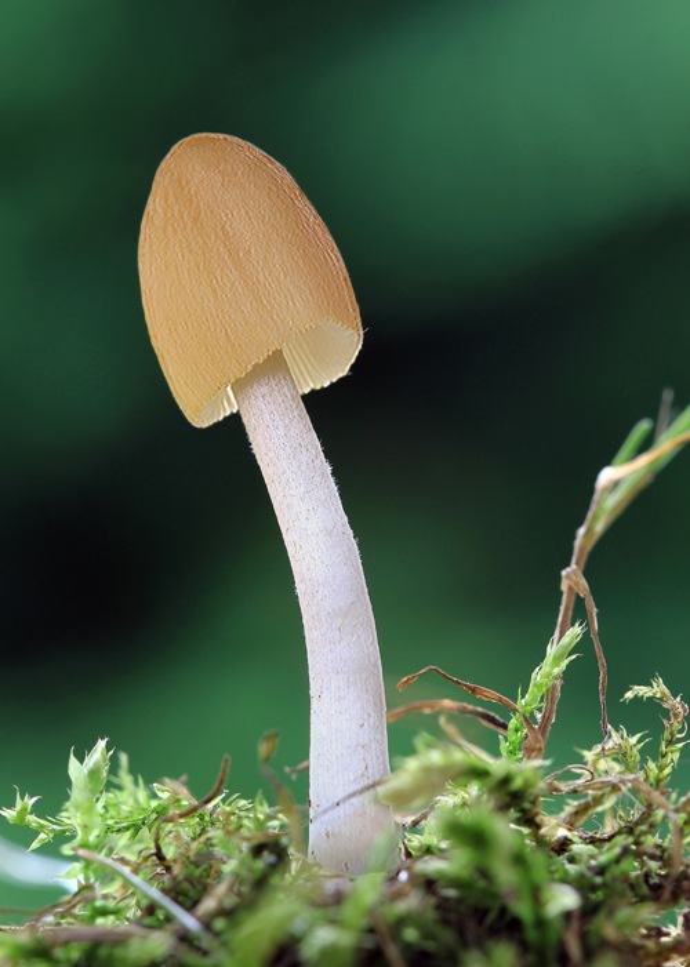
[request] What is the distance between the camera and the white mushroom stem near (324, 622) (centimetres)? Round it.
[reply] Roughly 12 centimetres.
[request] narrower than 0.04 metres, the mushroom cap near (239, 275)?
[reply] yes
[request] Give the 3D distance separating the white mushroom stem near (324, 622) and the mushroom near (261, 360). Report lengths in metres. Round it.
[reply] The distance is about 0.02 metres.
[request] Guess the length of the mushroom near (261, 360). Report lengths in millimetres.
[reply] I'd guess 61 millimetres.
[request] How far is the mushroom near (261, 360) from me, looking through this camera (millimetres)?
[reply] About 122 millimetres.
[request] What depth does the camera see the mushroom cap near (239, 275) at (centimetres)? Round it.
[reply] About 12 centimetres from the camera.
